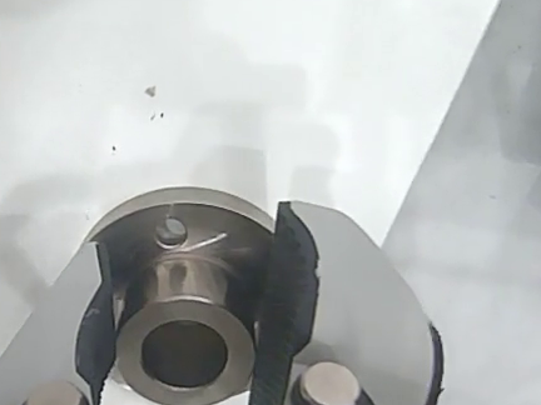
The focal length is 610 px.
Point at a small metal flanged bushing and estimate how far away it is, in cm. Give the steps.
Location: (185, 255)
Edges: (157, 403), (188, 189)
Size in the image = √((188 − 157)² + (403 − 189)²) = 216 px
Real size ≈ 4.6 cm
Distance from the camera = focal length × real size / size in the image = 610 × 4.6 / 216 = 13.0 cm
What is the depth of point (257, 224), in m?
0.12
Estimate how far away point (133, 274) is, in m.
0.12
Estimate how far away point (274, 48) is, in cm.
11.4
